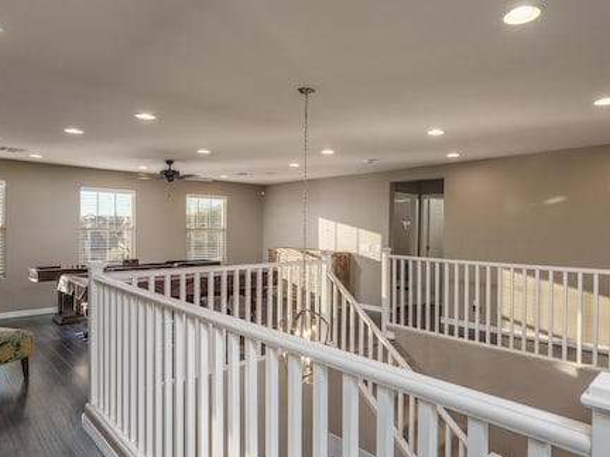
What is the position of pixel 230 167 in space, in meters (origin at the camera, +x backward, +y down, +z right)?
(-7.11, -1.03, -1.22)

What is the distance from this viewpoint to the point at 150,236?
8.28m

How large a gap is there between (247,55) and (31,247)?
20.4 feet

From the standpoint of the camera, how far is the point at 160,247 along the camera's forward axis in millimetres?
8404

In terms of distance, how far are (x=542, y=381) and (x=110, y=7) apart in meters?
4.25

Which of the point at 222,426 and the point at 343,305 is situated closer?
the point at 222,426

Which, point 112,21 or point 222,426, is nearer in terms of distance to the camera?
point 222,426

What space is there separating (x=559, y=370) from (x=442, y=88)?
2.73m

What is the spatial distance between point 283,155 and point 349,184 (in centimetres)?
238

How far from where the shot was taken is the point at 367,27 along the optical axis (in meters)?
2.07

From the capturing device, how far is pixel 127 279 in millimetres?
3098

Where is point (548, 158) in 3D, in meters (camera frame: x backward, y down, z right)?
(-5.14, -0.92, 3.23)

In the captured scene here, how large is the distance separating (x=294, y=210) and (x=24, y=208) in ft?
15.4

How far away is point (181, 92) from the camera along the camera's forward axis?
3208 millimetres

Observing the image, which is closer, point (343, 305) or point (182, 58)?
point (182, 58)

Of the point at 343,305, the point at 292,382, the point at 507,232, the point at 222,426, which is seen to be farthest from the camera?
the point at 507,232

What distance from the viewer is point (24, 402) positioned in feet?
11.7

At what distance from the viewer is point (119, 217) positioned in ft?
26.2

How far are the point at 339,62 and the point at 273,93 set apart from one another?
762mm

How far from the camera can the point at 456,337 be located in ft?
14.0

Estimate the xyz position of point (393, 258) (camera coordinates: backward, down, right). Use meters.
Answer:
(-5.02, 0.38, 1.12)

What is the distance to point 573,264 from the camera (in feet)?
16.0

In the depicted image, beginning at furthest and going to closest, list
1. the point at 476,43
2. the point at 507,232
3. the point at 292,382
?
the point at 507,232 → the point at 476,43 → the point at 292,382
